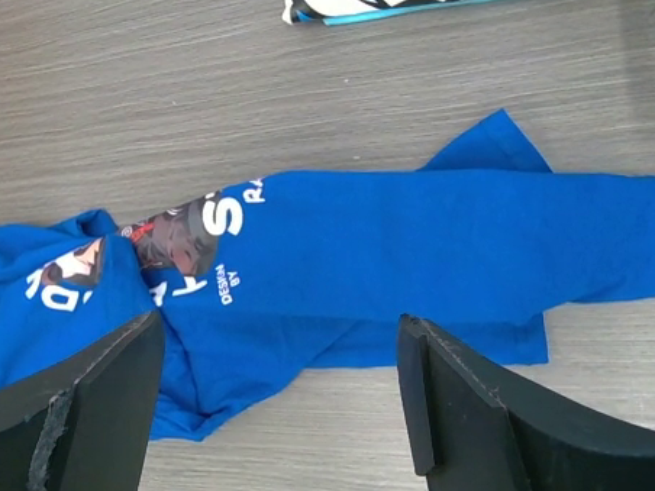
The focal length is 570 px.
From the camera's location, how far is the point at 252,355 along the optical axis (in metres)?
0.426

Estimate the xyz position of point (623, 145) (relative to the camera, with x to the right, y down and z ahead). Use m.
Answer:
(0.197, -0.066, 0.390)

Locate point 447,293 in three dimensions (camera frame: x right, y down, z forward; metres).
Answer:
(0.079, 0.032, 0.380)

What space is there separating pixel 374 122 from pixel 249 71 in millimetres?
119

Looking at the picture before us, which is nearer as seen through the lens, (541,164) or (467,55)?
(541,164)

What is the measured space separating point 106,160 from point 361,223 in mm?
257

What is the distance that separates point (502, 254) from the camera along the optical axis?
0.369m

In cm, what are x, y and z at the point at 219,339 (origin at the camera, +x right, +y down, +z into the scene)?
(-8.4, 7.3, 43.6)

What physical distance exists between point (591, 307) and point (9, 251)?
46.7cm

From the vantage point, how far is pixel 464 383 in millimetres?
101

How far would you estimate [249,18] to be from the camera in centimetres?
48.3

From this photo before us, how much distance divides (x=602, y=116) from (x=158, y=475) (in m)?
0.424

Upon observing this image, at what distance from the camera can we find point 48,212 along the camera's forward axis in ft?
1.678

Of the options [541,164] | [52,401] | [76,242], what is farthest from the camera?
[76,242]

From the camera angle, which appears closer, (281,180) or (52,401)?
(52,401)

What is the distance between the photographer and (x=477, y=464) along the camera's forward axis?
3.70 inches

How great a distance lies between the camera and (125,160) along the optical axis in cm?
49.6

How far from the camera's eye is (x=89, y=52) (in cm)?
52.5

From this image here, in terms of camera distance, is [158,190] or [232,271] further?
[158,190]

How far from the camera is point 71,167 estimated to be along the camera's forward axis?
51.1cm

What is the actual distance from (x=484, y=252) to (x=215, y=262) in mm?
193

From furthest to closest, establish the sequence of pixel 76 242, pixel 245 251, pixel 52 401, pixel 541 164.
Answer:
pixel 76 242 → pixel 245 251 → pixel 541 164 → pixel 52 401

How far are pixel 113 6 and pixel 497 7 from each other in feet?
1.128
